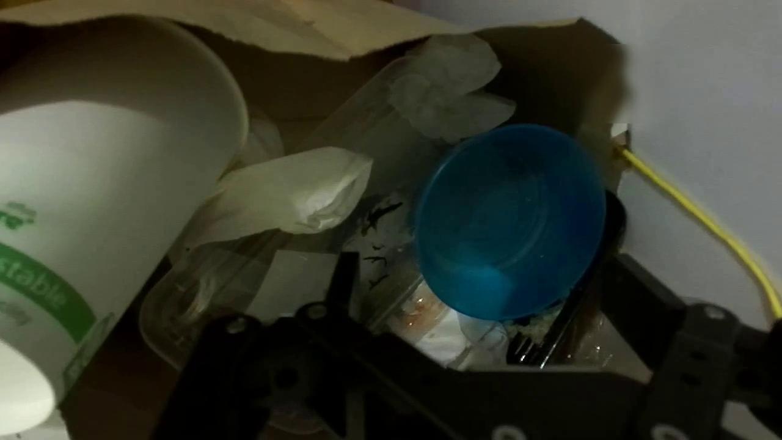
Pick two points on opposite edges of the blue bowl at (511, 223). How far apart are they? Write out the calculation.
Actual size ~ 12.0 cm
Opposite edges: (450, 307), (568, 137)
Size in pixels = sqrt((568 - 450)**2 + (307 - 137)**2) = 207 px
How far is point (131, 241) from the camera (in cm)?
13.5
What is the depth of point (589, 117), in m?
0.266
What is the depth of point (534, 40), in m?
0.225
